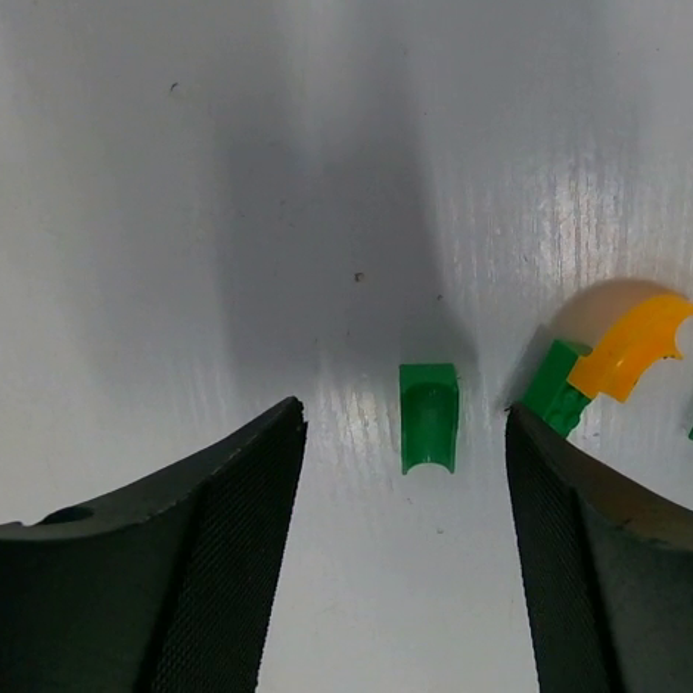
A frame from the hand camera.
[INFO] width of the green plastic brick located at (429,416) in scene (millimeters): 16
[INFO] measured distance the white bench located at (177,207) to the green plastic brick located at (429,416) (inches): 3
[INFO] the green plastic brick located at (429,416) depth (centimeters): 16
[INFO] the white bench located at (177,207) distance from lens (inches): 6
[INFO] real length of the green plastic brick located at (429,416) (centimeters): 3
